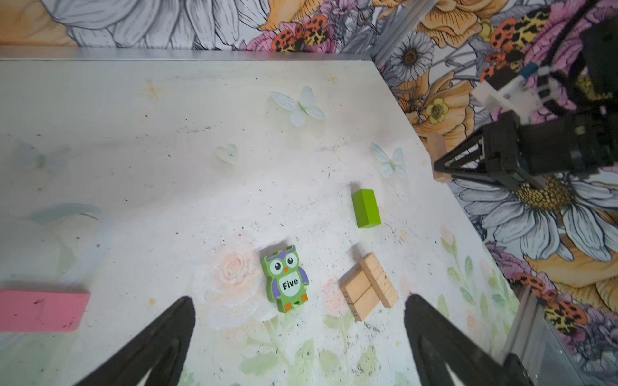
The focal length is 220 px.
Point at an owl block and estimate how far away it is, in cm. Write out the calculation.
Position in the image: (288, 279)
Opposite edges: (266, 287), (305, 272)
Apparent size = √((305 − 266)² + (287 − 272)²) = 42 px
True size ≈ 5.3 cm
Depth = focal length × true size / apparent size = 220 × 5.3 / 42 = 27.8 cm
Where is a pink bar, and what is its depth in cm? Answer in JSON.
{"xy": [59, 307], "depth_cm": 19.2}
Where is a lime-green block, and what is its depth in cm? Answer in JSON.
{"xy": [363, 198], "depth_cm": 38.2}
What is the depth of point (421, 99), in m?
0.644
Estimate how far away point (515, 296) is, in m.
0.523
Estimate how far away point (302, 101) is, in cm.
44.9
